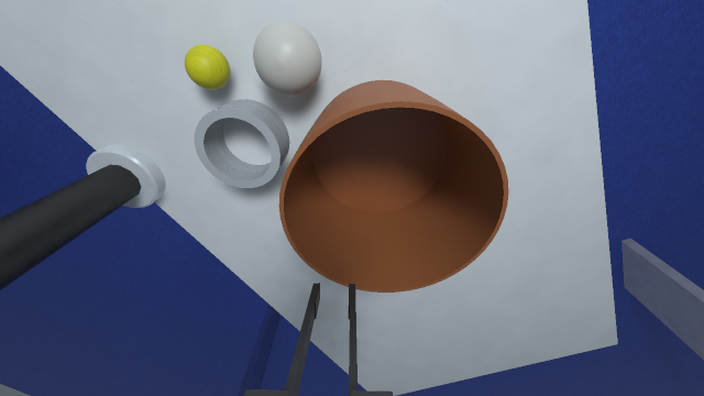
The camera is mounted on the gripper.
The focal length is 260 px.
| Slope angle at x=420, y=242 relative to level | 89 degrees |
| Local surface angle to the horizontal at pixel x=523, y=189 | 0 degrees |
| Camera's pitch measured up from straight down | 31 degrees |
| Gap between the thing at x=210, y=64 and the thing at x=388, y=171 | 0.10 metres |
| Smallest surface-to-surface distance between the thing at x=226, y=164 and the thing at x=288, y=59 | 0.03 metres |
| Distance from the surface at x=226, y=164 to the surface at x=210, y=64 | 0.11 metres |
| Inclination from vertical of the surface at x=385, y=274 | 1 degree |
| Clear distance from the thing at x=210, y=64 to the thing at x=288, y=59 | 0.04 metres |
